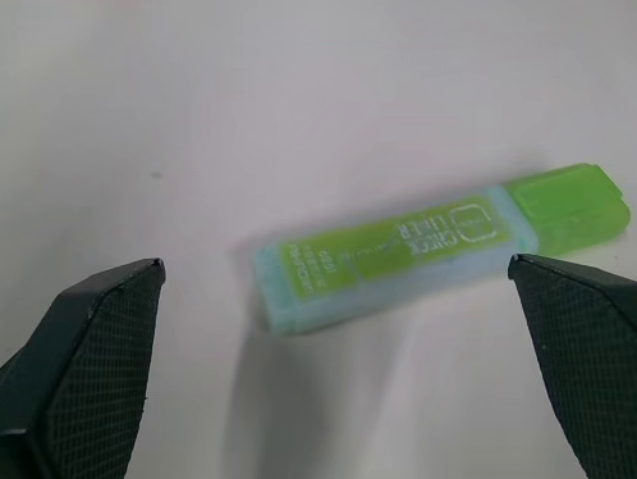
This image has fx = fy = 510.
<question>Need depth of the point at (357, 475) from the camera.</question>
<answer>approximately 11.8 centimetres</answer>
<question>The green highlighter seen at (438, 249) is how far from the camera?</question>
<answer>approximately 14.3 centimetres</answer>
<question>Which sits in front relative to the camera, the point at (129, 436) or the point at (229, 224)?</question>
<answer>the point at (129, 436)</answer>
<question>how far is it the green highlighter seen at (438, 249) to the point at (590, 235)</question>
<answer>approximately 5.6 centimetres</answer>
